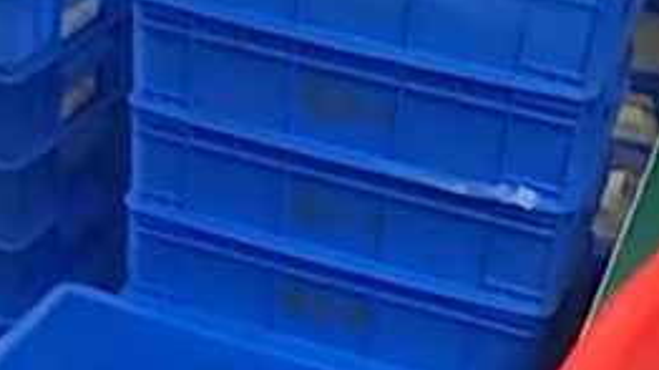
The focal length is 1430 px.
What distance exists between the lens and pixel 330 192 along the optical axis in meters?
1.237

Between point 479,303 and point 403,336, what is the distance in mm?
79

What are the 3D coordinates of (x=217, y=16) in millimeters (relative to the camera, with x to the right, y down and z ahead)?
(-92, -138, 1177)

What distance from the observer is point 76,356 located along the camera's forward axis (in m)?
1.347

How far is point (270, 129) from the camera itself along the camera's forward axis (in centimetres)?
120.9

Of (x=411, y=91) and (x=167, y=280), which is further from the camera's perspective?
(x=167, y=280)

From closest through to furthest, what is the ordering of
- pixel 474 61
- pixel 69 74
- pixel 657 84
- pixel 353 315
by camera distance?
pixel 474 61, pixel 353 315, pixel 69 74, pixel 657 84

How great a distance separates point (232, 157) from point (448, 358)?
0.258 meters

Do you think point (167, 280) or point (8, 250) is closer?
point (167, 280)

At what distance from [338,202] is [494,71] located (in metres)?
0.199

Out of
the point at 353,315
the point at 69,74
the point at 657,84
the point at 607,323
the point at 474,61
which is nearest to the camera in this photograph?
the point at 607,323

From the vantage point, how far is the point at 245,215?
1262mm

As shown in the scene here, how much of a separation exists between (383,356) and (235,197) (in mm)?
193

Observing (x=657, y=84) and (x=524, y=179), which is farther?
(x=657, y=84)

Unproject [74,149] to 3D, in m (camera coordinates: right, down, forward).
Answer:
(-0.282, -0.039, 1.594)

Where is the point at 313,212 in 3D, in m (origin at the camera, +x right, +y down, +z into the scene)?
(-0.014, 0.024, 1.249)

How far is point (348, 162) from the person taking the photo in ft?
3.977

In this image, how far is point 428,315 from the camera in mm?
1243

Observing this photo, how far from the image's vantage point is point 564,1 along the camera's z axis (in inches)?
42.25

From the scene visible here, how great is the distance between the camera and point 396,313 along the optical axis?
125.5 centimetres

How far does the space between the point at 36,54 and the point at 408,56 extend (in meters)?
0.516

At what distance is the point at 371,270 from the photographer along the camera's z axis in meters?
1.250

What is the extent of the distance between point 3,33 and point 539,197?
61.5 cm
